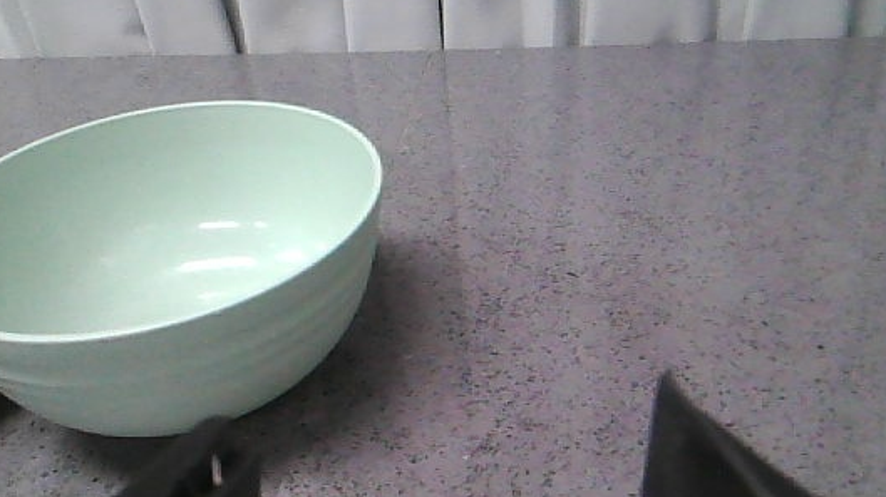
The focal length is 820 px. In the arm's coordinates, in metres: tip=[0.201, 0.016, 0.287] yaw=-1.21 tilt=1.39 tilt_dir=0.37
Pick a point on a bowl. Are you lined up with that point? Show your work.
Bowl: at (146, 270)
Spot straight below the gripper: below the picture
Error right in the picture ≈ -0.171 m
Error up in the picture ≈ 0.293 m
Picture right, in the arm's axes = (cos(yaw), sin(yaw)) = (cos(-1.21), sin(-1.21)) = (0.353, -0.936)
Picture up, in the arm's axes = (-sin(yaw), cos(yaw)) = (0.936, 0.353)
Move = error right * picture right + error up * picture up = -0.171 * (0.353, -0.936) + 0.293 * (0.936, 0.353) = (0.214, 0.263) m
Target = tip + move = (0.201, 0.016) + (0.214, 0.263) = (0.415, 0.279) m
Distance to move = sqrt(0.214^2 + 0.263^2) = 0.339 m
Lined up (within 0.02 m)? 0.339 >= 0.02, so no
